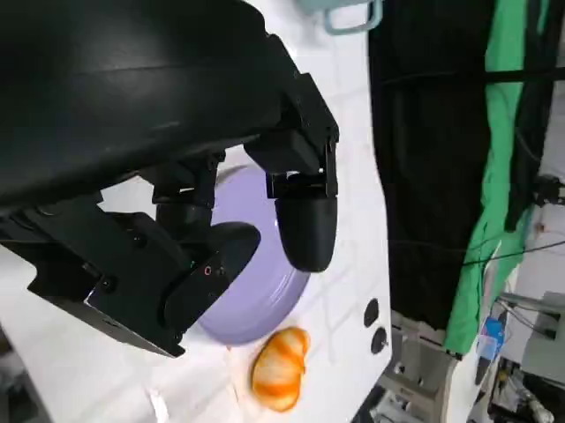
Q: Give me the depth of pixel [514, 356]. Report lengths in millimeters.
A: Approx. 1875 mm
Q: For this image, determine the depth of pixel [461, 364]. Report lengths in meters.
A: Approx. 1.011 m
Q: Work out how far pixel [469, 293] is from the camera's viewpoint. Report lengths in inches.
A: Approx. 35.6 in
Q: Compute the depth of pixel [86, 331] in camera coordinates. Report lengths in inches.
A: Approx. 10.6 in
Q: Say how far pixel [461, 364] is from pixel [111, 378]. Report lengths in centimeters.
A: Approx. 102.4 cm
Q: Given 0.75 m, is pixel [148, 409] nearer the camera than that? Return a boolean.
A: True
